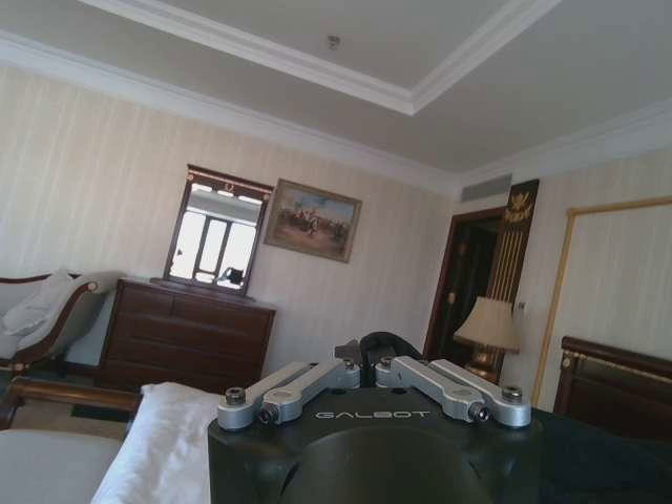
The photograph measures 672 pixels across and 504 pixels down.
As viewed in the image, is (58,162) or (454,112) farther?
(58,162)

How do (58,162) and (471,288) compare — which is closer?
(58,162)

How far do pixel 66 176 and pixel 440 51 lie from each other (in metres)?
2.965

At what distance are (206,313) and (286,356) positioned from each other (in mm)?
938

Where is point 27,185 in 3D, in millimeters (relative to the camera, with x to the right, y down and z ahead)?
(-2426, -564, 3229)

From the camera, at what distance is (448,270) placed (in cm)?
399.8

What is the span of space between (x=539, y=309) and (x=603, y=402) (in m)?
0.741

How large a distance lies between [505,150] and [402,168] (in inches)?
40.47

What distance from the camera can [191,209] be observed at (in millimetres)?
3500

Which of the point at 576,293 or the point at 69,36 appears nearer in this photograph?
the point at 576,293

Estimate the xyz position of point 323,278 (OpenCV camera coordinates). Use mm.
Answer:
(-119, 201, 3841)

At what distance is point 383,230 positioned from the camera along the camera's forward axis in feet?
13.088

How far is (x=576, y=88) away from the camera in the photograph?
2230 millimetres

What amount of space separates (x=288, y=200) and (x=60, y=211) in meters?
1.835

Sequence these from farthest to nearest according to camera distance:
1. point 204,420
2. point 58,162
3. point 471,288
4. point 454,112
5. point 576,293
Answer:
point 471,288
point 58,162
point 454,112
point 576,293
point 204,420

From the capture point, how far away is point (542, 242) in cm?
285.2

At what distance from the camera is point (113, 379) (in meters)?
2.963

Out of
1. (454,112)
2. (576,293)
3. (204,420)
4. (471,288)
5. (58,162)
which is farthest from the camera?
(471,288)

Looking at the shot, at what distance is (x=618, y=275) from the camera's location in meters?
2.221

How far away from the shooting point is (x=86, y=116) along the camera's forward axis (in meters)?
3.333

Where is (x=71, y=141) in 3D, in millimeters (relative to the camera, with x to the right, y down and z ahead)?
(-2129, -932, 3307)

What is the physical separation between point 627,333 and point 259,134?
10.044 ft

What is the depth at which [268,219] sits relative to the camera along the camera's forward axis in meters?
3.700
